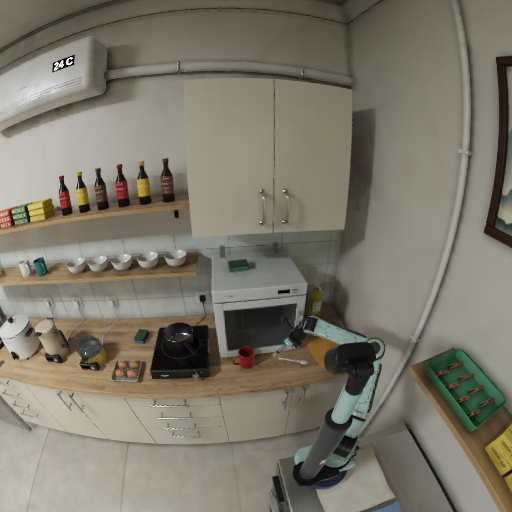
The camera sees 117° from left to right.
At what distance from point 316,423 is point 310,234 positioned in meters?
1.262

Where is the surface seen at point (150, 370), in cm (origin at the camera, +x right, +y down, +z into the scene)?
(-50.2, 54.5, 103.1)

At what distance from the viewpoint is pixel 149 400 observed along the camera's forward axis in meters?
1.042

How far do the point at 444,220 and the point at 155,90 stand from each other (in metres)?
1.350

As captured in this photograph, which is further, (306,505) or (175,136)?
(175,136)

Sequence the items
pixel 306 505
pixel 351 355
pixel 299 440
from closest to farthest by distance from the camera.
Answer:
pixel 351 355 → pixel 306 505 → pixel 299 440

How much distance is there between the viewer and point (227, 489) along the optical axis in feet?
3.653

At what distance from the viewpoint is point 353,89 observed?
106.4cm

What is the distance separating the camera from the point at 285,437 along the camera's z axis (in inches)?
58.91

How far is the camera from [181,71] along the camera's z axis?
3.029 feet

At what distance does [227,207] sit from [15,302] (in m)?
1.856

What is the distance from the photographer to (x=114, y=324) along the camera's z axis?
1392 mm

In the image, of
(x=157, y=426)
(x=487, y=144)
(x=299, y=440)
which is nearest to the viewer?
(x=487, y=144)

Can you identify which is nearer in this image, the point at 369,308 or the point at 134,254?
the point at 369,308

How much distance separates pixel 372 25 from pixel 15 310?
2953 mm

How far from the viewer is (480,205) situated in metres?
0.510

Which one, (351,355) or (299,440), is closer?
(351,355)

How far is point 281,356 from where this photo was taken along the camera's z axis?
1.218m

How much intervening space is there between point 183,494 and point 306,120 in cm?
218.5

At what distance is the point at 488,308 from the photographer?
0.493m

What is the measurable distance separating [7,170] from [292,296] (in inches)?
72.13

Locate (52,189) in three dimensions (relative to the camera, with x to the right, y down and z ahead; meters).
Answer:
(-1.151, -0.376, 1.047)

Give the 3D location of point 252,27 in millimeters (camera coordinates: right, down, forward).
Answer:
(-18, -1150, 885)
